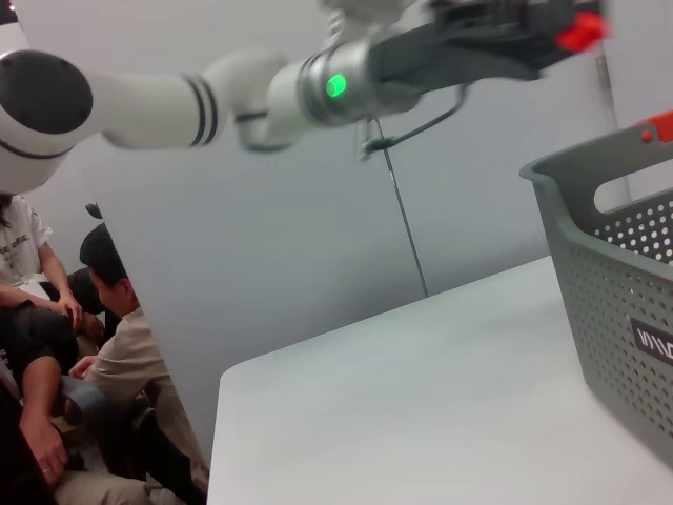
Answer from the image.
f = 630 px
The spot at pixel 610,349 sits 45.3 centimetres from the camera.
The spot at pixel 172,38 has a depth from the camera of 80.9 centimetres.
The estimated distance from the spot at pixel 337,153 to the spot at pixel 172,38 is 25.1 centimetres.
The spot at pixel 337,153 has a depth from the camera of 85.8 centimetres.
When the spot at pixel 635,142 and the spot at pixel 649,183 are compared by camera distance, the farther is the spot at pixel 649,183.
